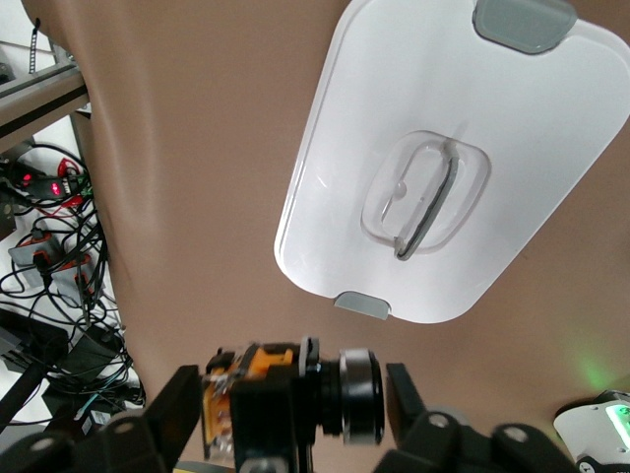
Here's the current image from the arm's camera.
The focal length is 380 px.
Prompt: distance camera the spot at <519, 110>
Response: 29.2 cm

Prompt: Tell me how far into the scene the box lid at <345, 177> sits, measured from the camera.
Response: 34.7 cm

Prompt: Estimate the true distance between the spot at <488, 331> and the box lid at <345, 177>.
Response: 48.1 cm

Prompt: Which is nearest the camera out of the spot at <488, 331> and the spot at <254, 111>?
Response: the spot at <254, 111>

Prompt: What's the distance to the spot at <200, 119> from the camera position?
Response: 49.4 cm

